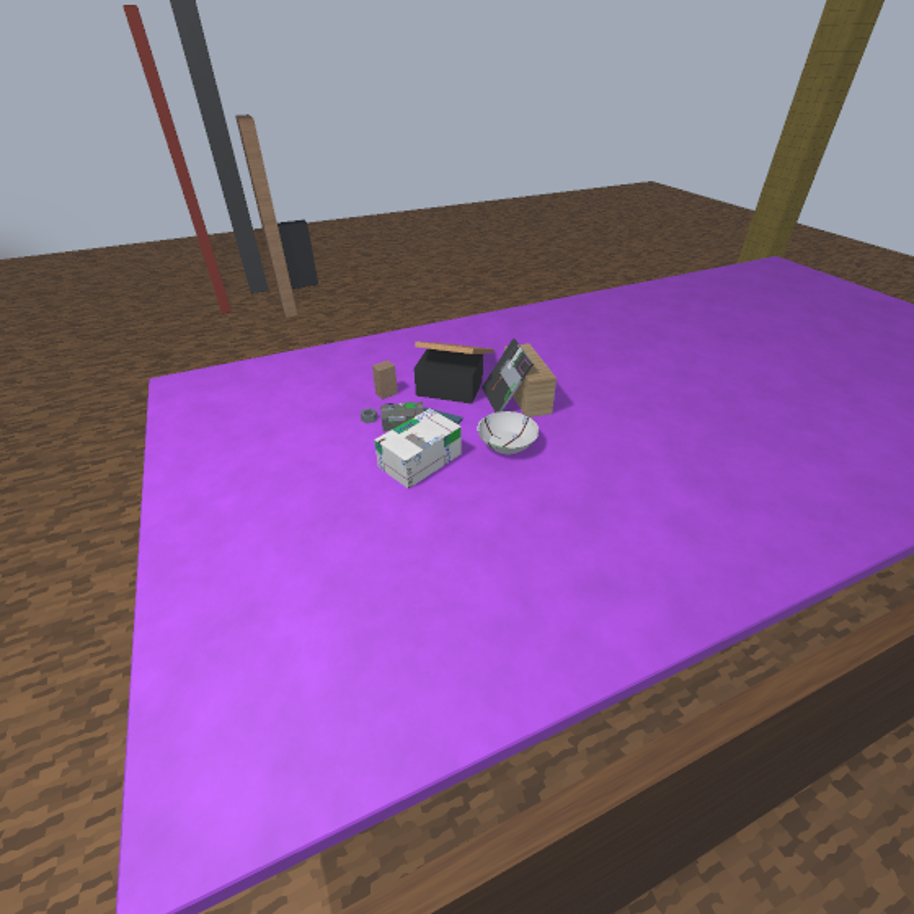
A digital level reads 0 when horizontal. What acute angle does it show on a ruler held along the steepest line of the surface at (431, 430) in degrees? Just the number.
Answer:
1
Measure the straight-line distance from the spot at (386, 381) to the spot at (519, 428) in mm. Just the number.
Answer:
260
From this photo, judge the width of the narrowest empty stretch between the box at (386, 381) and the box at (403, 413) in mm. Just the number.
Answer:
60
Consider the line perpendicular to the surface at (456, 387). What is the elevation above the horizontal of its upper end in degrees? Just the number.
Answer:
0
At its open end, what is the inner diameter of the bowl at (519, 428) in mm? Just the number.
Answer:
95
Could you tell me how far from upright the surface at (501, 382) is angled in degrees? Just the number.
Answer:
31
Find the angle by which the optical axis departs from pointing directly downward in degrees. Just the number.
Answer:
50
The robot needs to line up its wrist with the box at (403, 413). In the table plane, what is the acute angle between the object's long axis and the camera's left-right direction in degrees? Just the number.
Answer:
9
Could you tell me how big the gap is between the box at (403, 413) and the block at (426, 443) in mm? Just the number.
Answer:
24
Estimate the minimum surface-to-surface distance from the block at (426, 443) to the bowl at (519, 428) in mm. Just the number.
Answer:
31
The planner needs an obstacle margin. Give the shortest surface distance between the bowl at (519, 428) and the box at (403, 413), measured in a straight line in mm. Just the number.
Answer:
94
